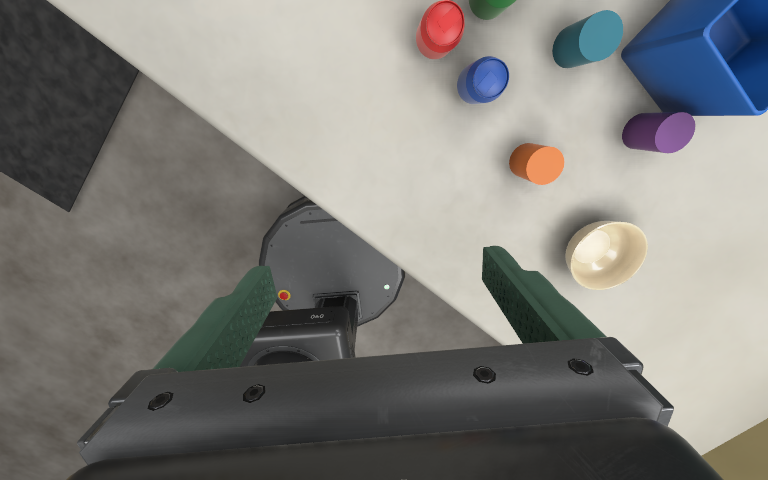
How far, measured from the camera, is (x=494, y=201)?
1.640 feet

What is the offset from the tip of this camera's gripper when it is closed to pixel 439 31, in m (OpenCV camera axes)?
(0.067, -0.256, 0.186)

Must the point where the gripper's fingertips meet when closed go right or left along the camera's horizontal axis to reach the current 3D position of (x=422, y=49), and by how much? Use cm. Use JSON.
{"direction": "right", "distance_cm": 5.3}

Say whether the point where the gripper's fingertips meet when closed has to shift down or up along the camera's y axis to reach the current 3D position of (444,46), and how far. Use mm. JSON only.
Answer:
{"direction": "up", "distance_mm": 243}

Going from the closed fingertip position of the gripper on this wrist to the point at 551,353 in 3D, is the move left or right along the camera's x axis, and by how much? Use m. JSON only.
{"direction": "right", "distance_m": 0.042}

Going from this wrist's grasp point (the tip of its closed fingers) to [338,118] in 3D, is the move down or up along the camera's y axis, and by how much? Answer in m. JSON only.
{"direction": "up", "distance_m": 0.195}

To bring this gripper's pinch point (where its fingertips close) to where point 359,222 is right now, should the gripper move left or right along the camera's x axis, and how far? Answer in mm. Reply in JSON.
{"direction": "left", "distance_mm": 37}

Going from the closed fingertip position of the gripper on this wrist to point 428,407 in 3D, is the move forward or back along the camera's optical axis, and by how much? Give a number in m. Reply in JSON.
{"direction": "back", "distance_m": 0.103}

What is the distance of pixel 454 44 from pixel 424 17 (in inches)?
1.78

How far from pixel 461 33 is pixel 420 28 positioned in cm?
4.9

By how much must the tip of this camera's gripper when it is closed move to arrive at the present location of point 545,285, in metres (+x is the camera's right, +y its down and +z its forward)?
(0.066, 0.000, -0.044)

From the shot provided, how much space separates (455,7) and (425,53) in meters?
0.064

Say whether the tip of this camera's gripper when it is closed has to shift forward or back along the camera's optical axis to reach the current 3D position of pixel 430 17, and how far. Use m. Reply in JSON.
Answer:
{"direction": "forward", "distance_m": 0.181}

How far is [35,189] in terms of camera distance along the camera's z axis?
1.253 m

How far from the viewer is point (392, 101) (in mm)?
441

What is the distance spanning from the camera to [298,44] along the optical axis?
1.353 feet

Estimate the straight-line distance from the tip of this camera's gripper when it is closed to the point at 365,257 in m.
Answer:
0.973

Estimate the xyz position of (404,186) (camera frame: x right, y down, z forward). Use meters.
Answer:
(0.033, -0.085, 0.487)

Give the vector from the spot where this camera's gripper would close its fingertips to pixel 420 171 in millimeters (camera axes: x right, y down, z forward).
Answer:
(61, -125, 316)

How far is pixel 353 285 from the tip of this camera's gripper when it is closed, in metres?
1.034
